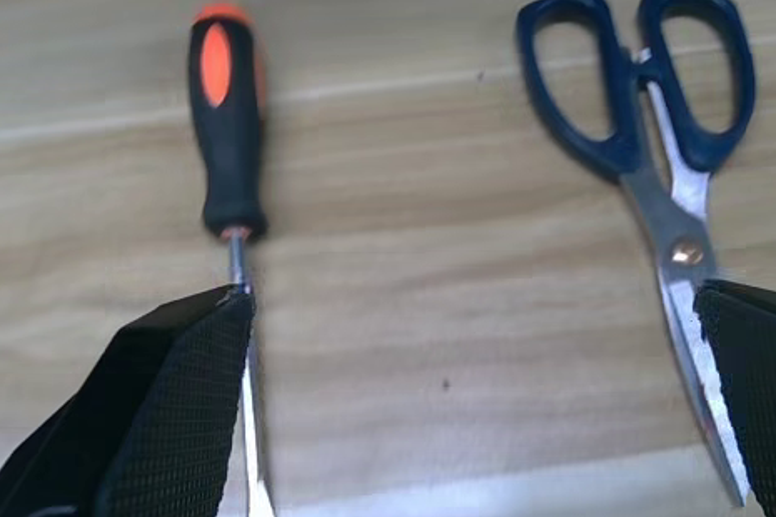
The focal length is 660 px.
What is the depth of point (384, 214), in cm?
22.3
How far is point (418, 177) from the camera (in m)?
0.228
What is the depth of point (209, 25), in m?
0.227
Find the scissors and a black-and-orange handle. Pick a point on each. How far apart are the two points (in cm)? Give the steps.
Scissors: at (619, 157), depth: about 22.3 cm
Black-and-orange handle: at (227, 85), depth: about 22.0 cm
Gap across the image: about 13.4 cm
Depth gap = 22.3 - 22.0 = 0.3 cm
Straight-line distance = sqrt(gap across the image^2 + depth gap^2) = sqrt(13.4^2 + 0.3^2) = 13.4 cm
